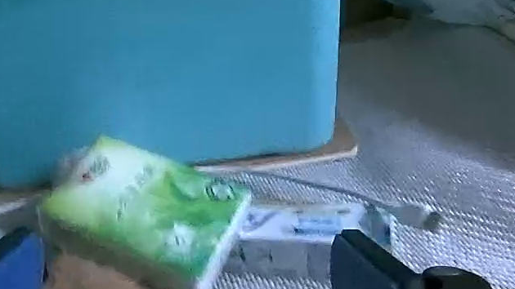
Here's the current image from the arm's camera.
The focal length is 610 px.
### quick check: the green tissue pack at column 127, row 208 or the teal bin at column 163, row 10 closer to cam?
the green tissue pack

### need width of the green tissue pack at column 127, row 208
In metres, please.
0.075m

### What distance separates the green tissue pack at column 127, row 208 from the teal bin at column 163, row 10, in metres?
0.109m

